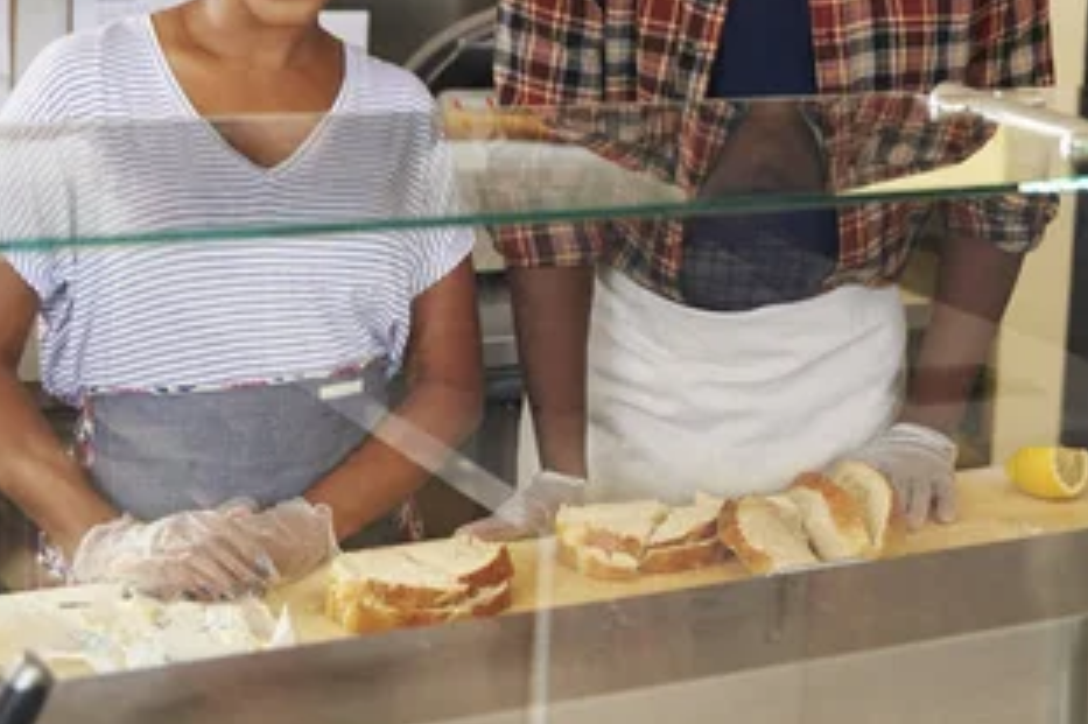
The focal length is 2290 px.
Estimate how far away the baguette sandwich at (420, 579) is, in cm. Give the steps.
Opposite edges: (325, 597), (514, 571)
Actual span: about 9.6 cm
Span in the image = sqrt((514 - 325)^2 + (597 - 571)^2) = 191 px
Depth = focal length * actual span / span in the image = 2290 * 9.6 / 191 = 115.1 cm
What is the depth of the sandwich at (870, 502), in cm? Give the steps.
Opposite edges: (835, 465), (886, 545)
Actual span: about 5.3 cm
Span in the image = sqrt((886 - 835)^2 + (545 - 465)^2) = 95 px
Depth = focal length * actual span / span in the image = 2290 * 5.3 / 95 = 127.8 cm
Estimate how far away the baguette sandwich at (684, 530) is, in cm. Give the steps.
Opposite edges: (645, 549), (723, 549)
Actual span: about 4.2 cm
Span in the image = 723 - 645 = 78 px
Depth = focal length * actual span / span in the image = 2290 * 4.2 / 78 = 123.3 cm
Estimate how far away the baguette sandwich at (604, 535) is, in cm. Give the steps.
Opposite edges: (556, 519), (665, 519)
Actual span: about 5.7 cm
Span in the image = 665 - 556 = 109 px
Depth = focal length * actual span / span in the image = 2290 * 5.7 / 109 = 119.8 cm
